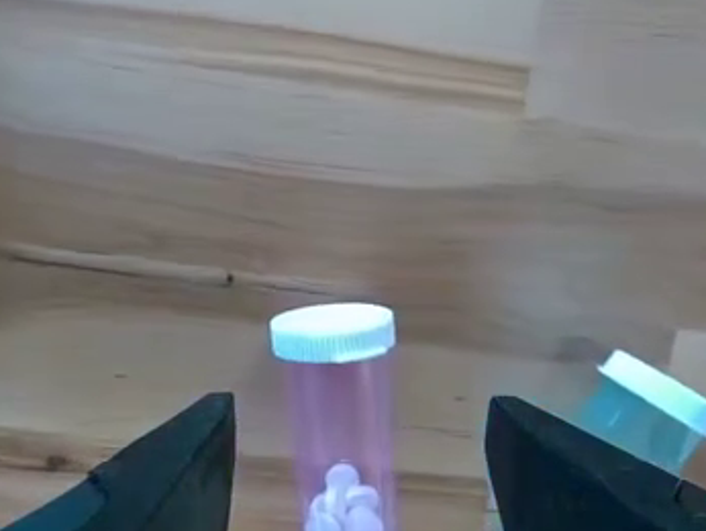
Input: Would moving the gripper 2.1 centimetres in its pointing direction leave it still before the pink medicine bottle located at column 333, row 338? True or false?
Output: true
